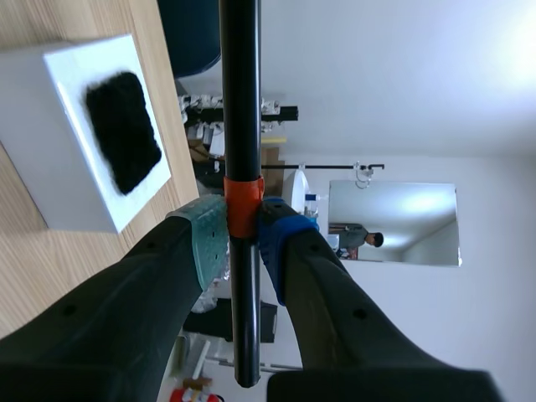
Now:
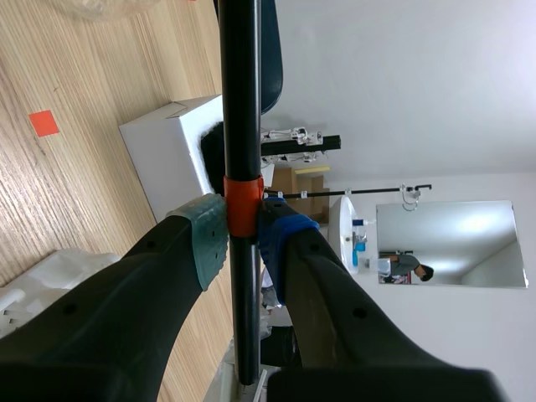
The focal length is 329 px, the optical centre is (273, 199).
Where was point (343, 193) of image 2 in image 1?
[297, 167]
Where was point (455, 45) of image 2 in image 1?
[419, 20]
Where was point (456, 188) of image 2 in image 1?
[407, 168]
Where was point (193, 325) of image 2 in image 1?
hidden
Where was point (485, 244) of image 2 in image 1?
[428, 223]
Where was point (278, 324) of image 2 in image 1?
[223, 296]
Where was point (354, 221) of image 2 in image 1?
[307, 196]
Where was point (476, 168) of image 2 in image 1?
[427, 150]
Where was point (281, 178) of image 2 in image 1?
hidden
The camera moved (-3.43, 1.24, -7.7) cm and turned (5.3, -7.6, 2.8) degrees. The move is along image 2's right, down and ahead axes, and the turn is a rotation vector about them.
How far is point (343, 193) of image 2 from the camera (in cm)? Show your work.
Match in image 1: (297, 167)
Lens distortion: small
Corrected for the turn = (297, 167) rotated by (-5.3, 7.6, -2.8) degrees = (340, 195)
Disparity in x = 340 - 343 = -3 px, too small to triangulate
Depth by eye ≈ 182.4 cm
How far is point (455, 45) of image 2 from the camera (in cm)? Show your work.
Match in image 1: (419, 20)
Lens distortion: small
Corrected for the turn = (419, 20) rotated by (-5.3, 7.6, -2.8) degrees = (458, 39)
Disparity in y = 39 - 45 = -6 px, too small to triangulate
Depth by eye ≈ 137.9 cm
